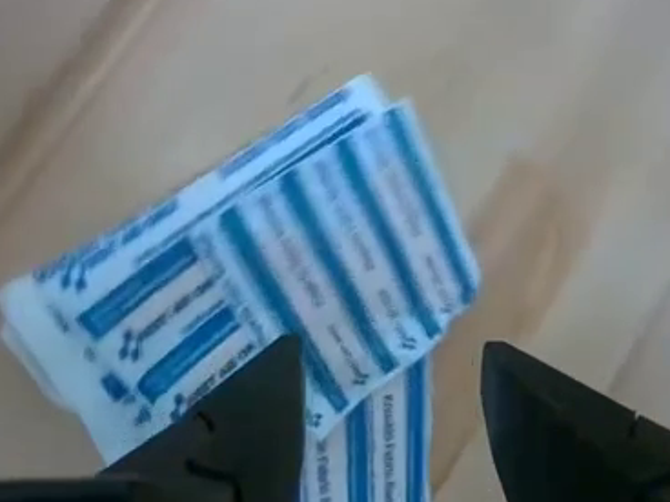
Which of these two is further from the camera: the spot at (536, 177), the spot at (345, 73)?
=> The spot at (536, 177)
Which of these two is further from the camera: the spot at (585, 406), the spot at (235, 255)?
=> The spot at (235, 255)
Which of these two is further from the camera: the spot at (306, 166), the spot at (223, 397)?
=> The spot at (306, 166)
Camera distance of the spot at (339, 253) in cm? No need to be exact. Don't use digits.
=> Fourteen centimetres
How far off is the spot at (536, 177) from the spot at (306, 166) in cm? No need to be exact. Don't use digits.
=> Eight centimetres
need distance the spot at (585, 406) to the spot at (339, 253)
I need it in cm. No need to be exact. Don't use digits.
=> Seven centimetres
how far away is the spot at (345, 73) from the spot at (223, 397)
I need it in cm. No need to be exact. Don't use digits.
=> Nine centimetres
